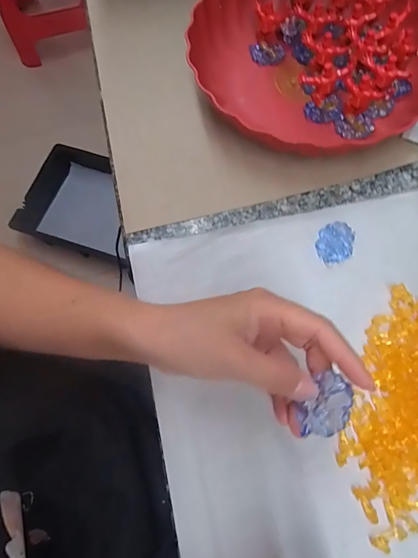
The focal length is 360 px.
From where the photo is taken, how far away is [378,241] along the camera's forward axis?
30.5 centimetres

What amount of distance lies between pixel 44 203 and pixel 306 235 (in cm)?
116.1

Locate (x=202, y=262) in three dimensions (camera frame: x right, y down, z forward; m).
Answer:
(-0.005, -0.015, 0.313)

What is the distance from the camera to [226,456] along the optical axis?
0.265 m

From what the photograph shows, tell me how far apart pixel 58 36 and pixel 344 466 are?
1.669m

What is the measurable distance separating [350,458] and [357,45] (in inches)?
13.83

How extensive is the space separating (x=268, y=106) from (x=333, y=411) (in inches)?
11.55

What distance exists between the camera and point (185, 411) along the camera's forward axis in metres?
0.276

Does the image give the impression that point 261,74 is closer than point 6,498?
No

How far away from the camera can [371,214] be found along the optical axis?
0.311 meters

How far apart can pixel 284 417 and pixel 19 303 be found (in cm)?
19.4

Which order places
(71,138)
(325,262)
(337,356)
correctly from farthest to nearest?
1. (71,138)
2. (325,262)
3. (337,356)

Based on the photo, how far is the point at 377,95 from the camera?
0.300m

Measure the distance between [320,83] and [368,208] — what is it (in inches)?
4.76

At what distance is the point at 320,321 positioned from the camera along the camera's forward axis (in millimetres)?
199

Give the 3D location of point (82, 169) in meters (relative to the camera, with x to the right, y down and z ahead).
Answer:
(-0.427, -0.375, 1.227)

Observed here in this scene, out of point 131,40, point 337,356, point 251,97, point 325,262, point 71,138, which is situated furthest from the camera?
point 71,138

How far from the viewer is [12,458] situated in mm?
254

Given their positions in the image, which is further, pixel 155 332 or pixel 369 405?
pixel 369 405

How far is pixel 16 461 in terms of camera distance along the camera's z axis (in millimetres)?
257

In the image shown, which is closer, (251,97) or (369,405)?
(369,405)

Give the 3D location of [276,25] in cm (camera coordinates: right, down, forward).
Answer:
(6.7, -24.8, 34.0)

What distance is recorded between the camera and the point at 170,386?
280 mm
